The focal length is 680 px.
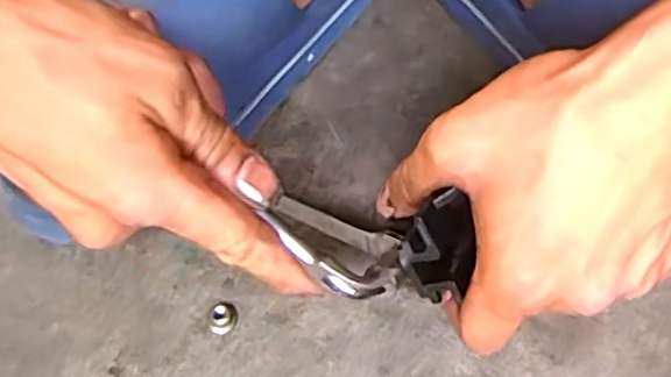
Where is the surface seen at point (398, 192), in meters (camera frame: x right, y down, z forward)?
(0.026, 0.002, 0.283)

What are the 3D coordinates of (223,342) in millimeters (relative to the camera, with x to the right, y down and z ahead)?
(-50, 69, 305)

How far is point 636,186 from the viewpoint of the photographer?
0.763 feet

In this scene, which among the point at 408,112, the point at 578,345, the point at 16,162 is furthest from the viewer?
the point at 408,112

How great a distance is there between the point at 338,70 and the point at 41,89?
0.673 ft

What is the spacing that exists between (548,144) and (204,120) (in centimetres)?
11.8

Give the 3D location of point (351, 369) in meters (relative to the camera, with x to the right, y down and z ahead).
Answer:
(0.007, 0.079, 0.296)

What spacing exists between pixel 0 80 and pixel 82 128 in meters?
0.03

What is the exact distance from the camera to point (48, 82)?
0.21 metres

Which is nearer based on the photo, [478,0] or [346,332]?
[346,332]

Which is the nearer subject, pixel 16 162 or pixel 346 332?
pixel 16 162

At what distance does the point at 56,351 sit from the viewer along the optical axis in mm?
304

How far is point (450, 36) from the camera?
40.0cm

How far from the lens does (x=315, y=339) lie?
0.999ft

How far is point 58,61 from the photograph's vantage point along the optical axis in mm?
210

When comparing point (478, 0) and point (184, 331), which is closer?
point (184, 331)

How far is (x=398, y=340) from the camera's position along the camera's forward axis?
30.3 cm

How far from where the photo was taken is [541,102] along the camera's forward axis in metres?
0.24

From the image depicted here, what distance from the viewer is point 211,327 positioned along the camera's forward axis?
308 millimetres

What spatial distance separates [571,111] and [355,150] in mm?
144

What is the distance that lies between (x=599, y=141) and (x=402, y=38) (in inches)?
7.55

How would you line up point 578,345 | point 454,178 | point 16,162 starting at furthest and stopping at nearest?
point 578,345, point 454,178, point 16,162

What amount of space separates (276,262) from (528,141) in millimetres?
100
